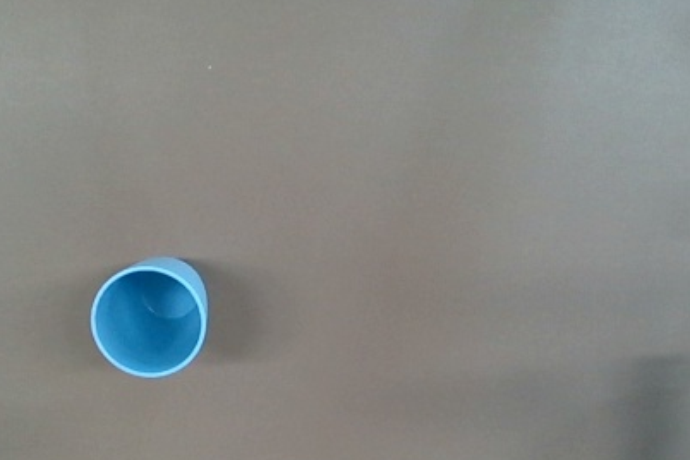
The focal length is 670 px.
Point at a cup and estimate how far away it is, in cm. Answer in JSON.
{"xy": [148, 316], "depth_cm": 54.3}
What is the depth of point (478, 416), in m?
0.577
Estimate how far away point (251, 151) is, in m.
0.522
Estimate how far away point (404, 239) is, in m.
0.538
